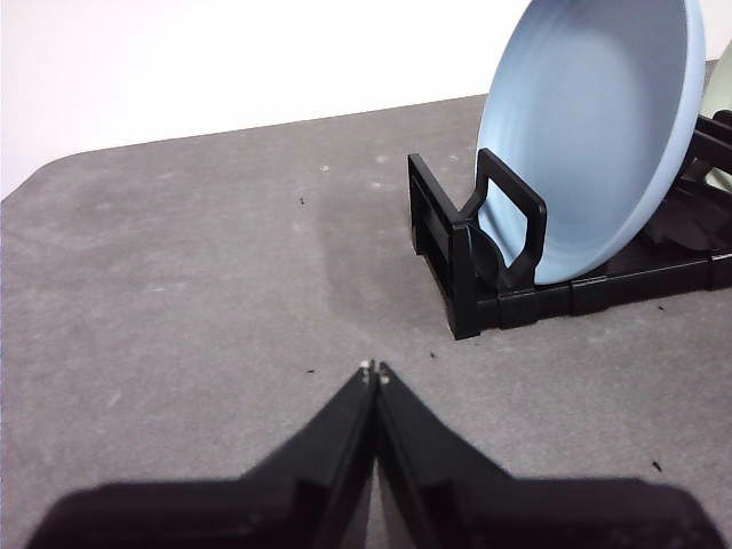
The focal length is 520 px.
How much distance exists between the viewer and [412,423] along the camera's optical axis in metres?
0.096

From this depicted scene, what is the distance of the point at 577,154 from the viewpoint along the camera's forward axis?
1.096 feet

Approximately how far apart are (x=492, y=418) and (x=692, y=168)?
0.273 metres

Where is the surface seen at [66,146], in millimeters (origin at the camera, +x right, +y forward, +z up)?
(-425, 720, 177)

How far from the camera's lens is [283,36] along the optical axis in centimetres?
69.8

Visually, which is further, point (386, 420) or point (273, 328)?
point (273, 328)

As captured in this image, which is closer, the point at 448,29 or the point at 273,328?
the point at 273,328

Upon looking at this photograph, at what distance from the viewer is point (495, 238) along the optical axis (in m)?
0.384

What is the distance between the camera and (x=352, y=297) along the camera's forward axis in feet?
1.200

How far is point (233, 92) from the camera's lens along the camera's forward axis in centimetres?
72.3

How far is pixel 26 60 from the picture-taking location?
25.94 inches

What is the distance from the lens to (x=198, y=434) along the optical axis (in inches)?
10.88

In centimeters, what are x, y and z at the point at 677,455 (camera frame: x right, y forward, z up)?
(13.7, 23.7, -8.2)

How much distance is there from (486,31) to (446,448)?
76.2 cm

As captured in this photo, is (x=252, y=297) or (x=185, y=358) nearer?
(x=185, y=358)

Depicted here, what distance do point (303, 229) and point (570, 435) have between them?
0.943 ft

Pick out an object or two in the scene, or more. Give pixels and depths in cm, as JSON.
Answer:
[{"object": "blue plate", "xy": [595, 126], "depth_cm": 32.1}]

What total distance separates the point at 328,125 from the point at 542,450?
56.5 centimetres
